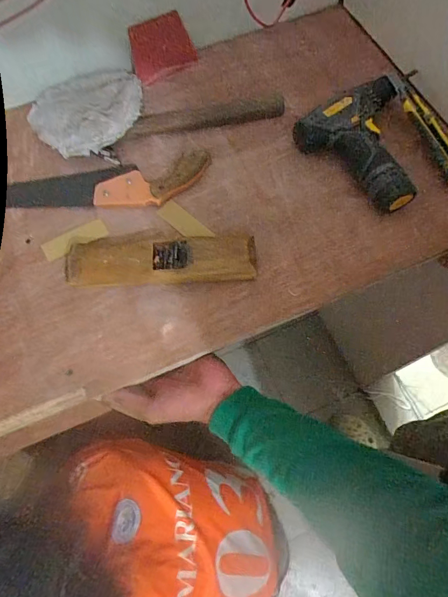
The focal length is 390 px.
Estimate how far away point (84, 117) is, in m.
0.582
